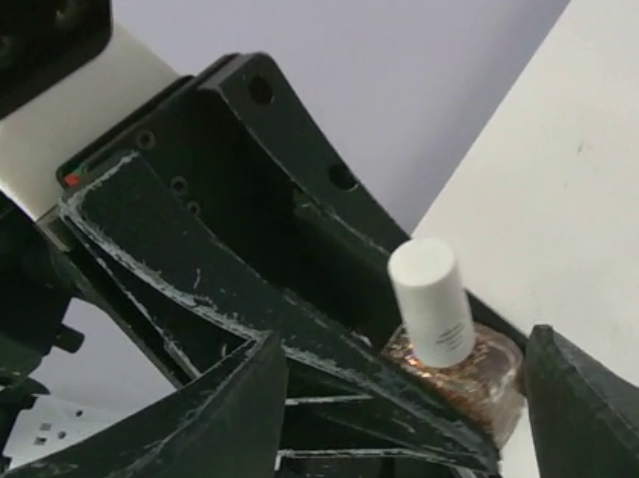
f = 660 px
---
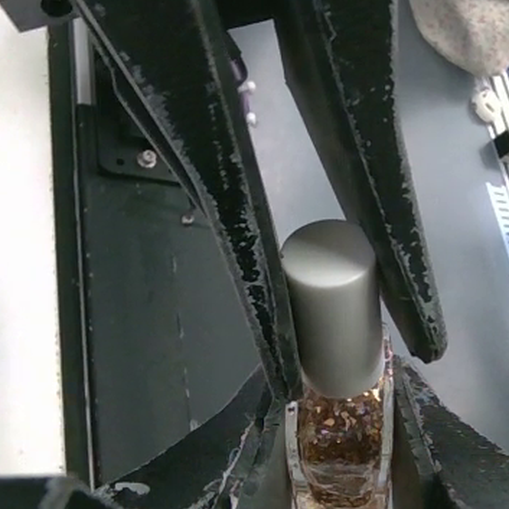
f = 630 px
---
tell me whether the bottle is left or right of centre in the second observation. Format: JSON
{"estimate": "right"}
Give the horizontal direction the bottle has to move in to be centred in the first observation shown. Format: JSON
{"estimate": "left"}
